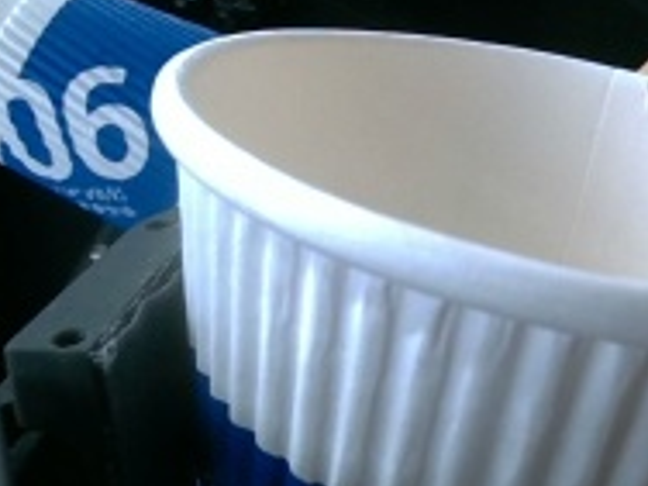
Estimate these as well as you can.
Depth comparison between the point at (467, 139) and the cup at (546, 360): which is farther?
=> the point at (467, 139)
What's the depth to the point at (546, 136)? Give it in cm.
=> approx. 11.2 centimetres
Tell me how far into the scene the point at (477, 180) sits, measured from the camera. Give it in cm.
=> approx. 11.4 centimetres
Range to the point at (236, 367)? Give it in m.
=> approx. 0.064 metres
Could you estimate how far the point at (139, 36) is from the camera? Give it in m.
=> approx. 0.219 metres
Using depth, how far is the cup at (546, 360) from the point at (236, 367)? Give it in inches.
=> approx. 1.1 inches
